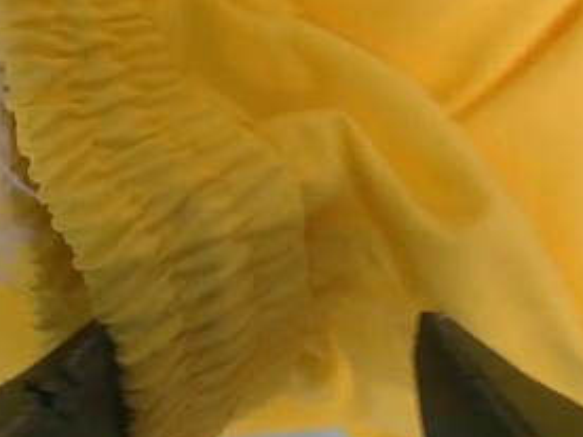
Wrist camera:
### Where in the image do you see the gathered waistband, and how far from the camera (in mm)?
(144,252), 131 mm

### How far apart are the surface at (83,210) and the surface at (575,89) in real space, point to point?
101 mm

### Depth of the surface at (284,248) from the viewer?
152 mm

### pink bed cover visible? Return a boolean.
False

